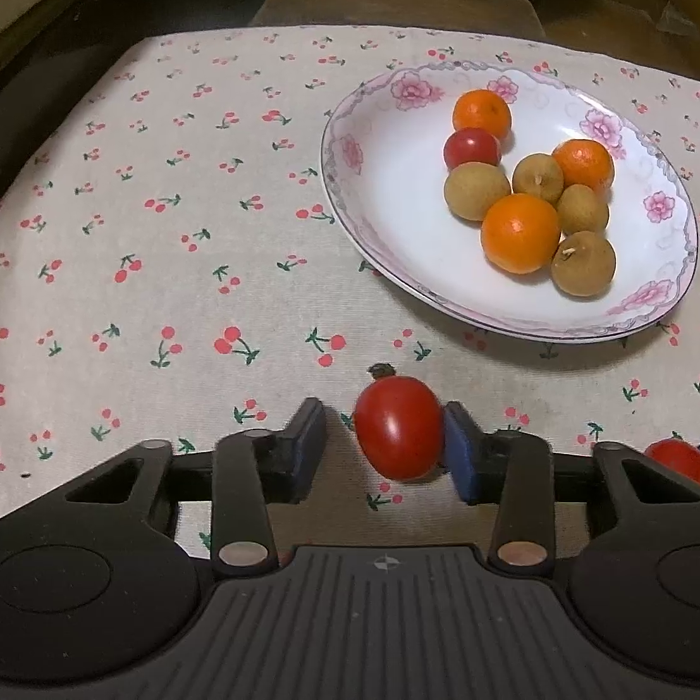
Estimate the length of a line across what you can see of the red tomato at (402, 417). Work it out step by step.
Actual size ≈ 3.2 cm
Opposite edges: (377, 471), (420, 381)
Apparent size = sqrt((420 - 377)^2 + (471 - 381)^2) = 100 px
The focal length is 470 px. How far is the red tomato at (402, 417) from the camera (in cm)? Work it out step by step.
Distance = focal length * actual size / apparent size = 470 * 3.2 / 100 = 15.0 cm
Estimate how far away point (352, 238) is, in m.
0.172
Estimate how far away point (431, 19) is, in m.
0.376
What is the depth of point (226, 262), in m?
0.204
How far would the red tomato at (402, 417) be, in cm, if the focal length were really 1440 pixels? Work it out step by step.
Distance = focal length * actual size / apparent size = 1440 * 3.2 / 100 = 46.1 cm
